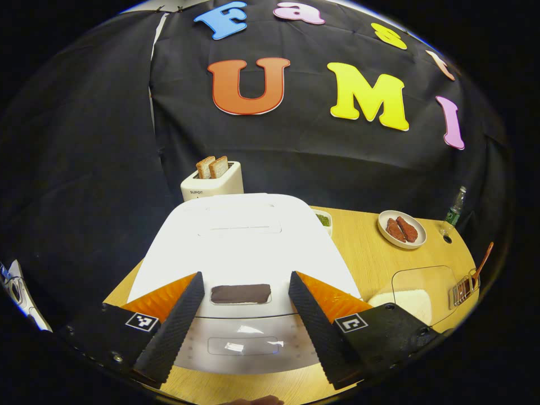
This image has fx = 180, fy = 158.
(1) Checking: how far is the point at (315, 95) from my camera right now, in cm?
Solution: 51.2 cm
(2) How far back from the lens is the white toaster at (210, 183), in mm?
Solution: 404 mm
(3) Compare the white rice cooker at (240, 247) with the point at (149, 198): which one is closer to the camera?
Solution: The white rice cooker at (240, 247)
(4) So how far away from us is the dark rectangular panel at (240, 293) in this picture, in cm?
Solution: 15.2 cm
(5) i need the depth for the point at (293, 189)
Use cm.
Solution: 70.4 cm
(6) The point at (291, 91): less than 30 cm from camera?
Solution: No
